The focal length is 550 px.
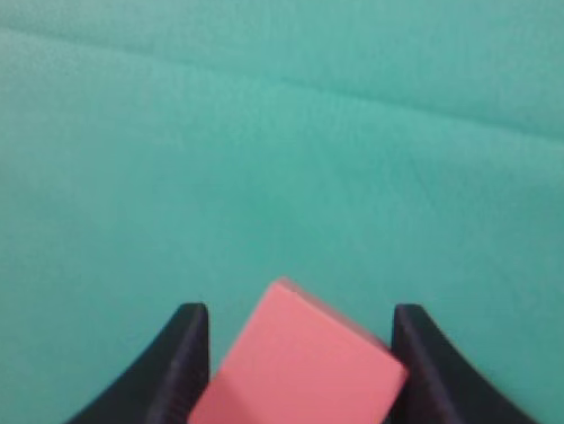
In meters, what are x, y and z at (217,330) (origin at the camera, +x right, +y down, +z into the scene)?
(-0.018, 0.033, 0.156)

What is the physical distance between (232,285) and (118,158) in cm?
5.1

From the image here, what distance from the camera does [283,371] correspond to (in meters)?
0.096

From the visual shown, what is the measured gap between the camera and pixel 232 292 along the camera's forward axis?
157mm

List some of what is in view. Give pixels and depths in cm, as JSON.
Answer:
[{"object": "cube block", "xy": [297, 381], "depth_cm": 9.6}]

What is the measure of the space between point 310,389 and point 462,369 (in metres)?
0.025

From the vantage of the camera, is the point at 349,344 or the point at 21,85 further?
the point at 21,85

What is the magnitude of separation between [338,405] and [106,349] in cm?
8.7

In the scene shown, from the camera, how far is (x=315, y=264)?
156 millimetres

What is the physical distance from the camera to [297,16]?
166 mm

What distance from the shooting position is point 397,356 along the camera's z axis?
0.105 m

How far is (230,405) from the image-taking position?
96 millimetres

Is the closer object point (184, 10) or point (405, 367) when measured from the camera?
point (405, 367)

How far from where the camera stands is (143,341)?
15.8 centimetres

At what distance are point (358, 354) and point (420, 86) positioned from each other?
9.3 centimetres

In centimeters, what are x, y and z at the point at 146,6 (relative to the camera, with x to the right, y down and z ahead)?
(-4.2, -6.3, 17.0)

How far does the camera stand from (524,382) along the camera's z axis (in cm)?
15.1
